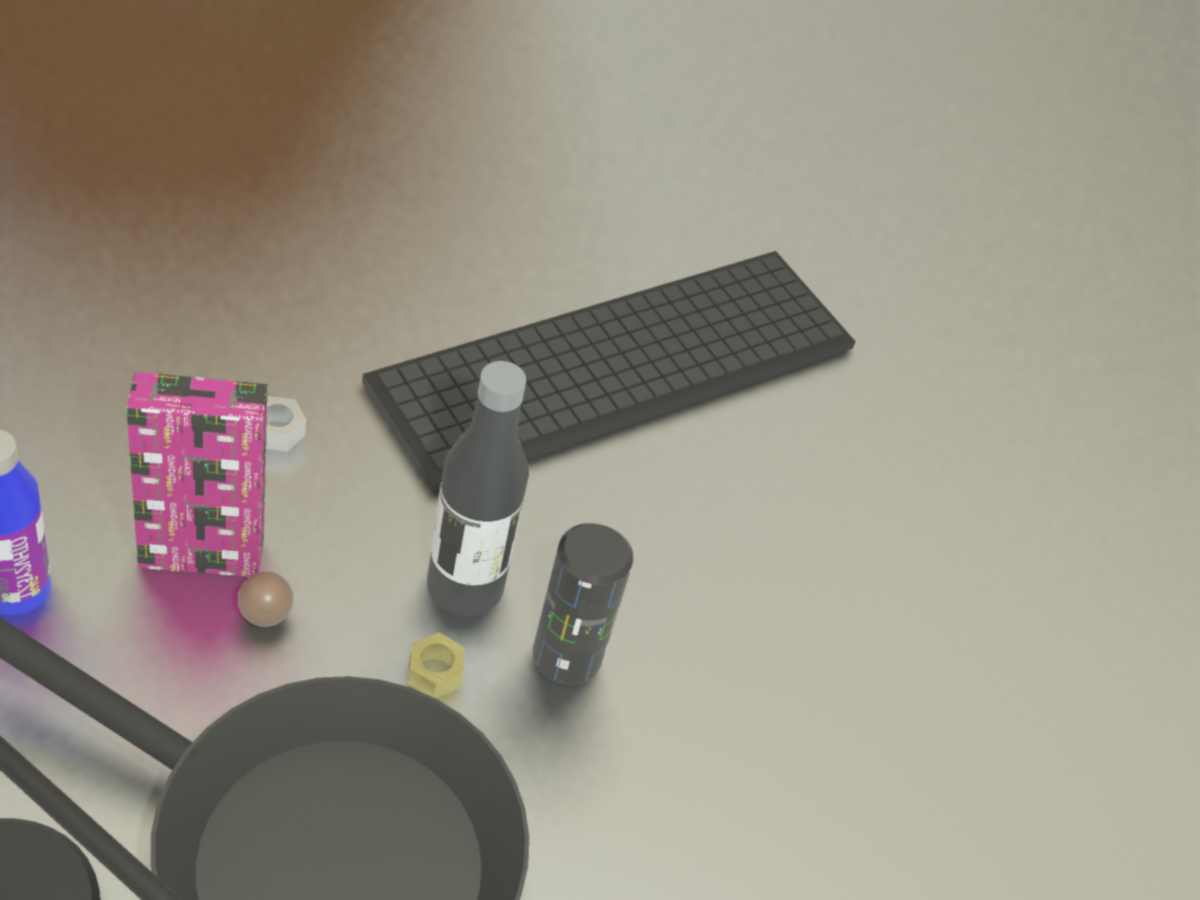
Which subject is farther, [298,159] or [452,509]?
[298,159]

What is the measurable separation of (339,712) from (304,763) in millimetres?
41

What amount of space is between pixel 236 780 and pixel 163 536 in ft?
0.626

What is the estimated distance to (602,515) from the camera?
4.252 feet

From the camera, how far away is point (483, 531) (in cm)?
113.2

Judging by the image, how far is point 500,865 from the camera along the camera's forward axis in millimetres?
1056

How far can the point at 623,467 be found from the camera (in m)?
1.334

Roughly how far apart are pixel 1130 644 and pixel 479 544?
1.800 ft

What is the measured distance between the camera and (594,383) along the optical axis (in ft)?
4.487

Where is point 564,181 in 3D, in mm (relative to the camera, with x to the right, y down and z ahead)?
(-35, -262, 1564)

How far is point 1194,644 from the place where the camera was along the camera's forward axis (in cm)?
131.4

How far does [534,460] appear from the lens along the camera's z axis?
1322 mm

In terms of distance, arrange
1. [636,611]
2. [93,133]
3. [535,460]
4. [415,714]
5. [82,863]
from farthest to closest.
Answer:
[93,133] > [535,460] > [636,611] > [415,714] > [82,863]

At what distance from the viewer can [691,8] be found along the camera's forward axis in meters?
1.801

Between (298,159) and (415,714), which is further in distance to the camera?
(298,159)

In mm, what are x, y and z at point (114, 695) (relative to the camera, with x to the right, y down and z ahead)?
(-319, 161, 1054)

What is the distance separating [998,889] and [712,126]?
33.53 inches
